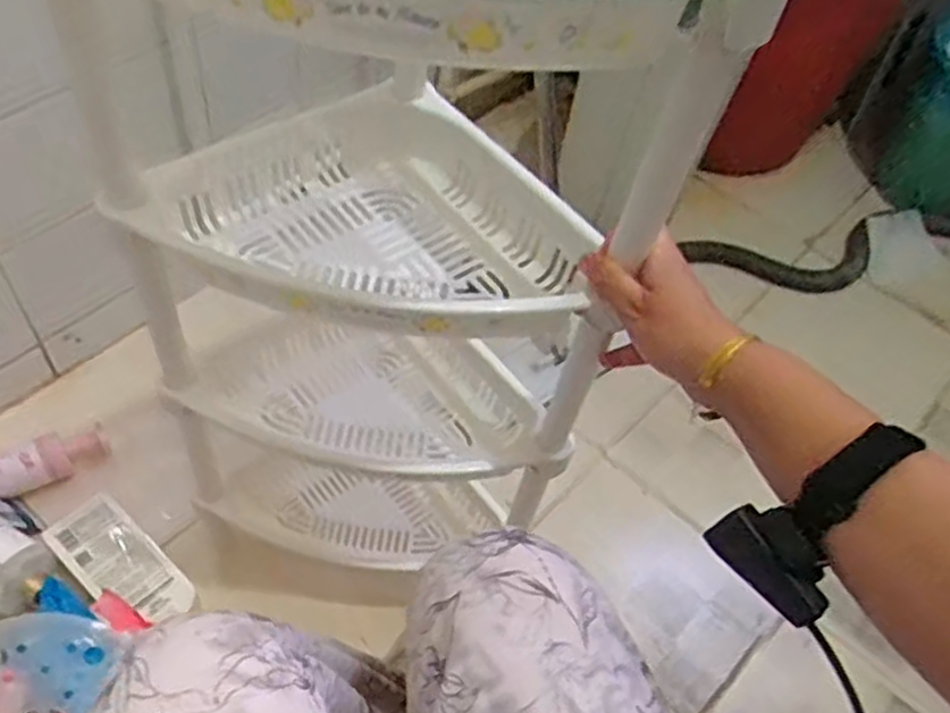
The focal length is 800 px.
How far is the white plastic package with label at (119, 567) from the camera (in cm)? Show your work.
Edges: (71, 512), (169, 619)
Real size ≈ 16.5 cm
Size in pixels = √((169 - 71)² + (619 - 512)²) = 145 px
Distance = focal length · real size / size in pixels = 800 · 16.5 / 145 = 91.0 cm
